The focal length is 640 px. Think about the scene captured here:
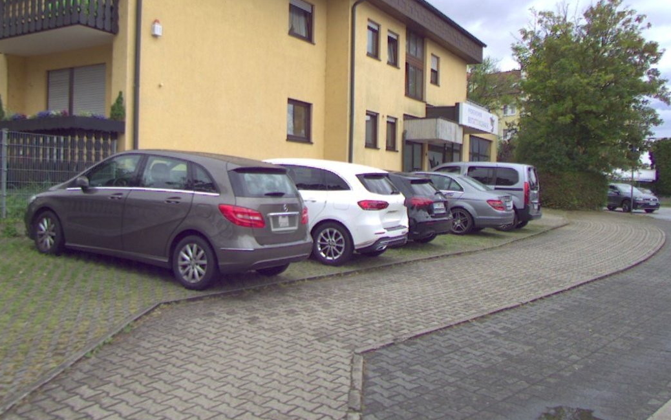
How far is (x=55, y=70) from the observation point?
13.9 meters

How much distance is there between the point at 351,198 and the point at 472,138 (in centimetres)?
2203

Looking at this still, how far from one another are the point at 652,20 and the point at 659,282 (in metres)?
27.2

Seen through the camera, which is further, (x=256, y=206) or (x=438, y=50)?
(x=438, y=50)

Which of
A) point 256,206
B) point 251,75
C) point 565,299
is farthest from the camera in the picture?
point 251,75

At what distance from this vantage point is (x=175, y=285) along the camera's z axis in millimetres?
7368

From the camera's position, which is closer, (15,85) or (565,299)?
(565,299)

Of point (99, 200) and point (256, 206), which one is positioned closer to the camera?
point (256, 206)

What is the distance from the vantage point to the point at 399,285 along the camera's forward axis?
8586 mm

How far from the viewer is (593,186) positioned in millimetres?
33299

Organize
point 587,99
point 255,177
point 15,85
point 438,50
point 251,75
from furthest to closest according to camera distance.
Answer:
point 587,99
point 438,50
point 251,75
point 15,85
point 255,177

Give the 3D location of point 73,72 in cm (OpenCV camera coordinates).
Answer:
(-584, -293, 1361)

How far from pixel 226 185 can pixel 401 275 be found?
332 centimetres

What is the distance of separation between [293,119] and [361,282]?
38.1 ft

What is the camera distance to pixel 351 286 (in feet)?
26.8

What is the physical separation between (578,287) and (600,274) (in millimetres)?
1450

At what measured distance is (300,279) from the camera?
850 cm

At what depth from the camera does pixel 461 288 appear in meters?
8.58

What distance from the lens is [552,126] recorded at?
33391 millimetres

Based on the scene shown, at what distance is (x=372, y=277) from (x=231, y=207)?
2.85m

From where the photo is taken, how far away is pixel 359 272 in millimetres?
9585

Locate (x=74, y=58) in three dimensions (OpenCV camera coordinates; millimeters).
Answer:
(-5775, -3223, 13500)

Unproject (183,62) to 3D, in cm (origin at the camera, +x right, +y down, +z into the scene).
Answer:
(-329, -309, 1355)
